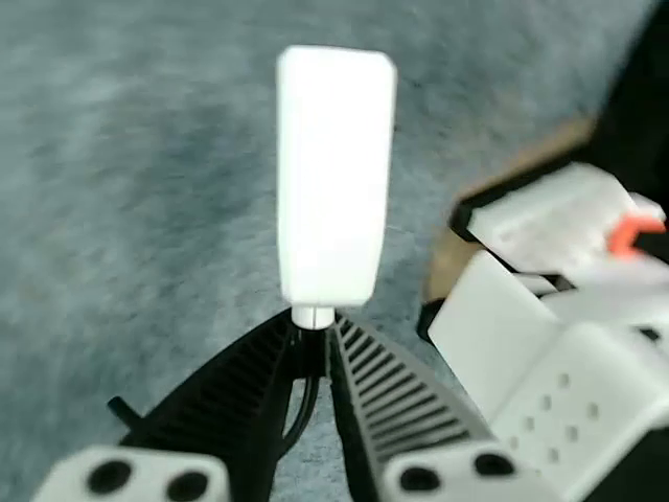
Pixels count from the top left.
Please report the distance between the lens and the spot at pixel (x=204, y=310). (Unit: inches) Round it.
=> ~7 inches.
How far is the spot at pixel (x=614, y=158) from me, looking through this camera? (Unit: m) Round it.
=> ~0.20 meters.
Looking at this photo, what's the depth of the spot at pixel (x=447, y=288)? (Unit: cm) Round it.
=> ~21 centimeters.
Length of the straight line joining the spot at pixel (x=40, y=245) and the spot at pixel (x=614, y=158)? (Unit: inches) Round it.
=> ~8 inches.
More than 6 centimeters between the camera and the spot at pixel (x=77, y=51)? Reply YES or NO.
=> YES.
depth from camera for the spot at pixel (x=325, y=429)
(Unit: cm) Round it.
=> ~23 centimeters.
